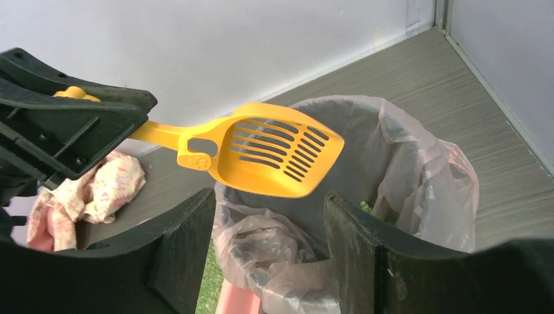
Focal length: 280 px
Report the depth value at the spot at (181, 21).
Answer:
It's roughly 56.4 centimetres from the lens.
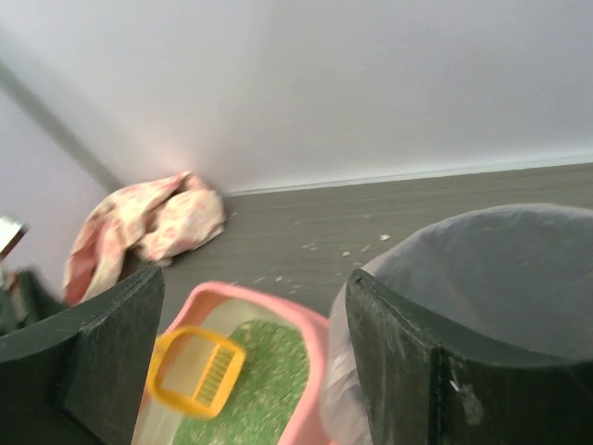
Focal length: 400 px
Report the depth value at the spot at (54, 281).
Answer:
It's roughly 86.3 centimetres from the lens.
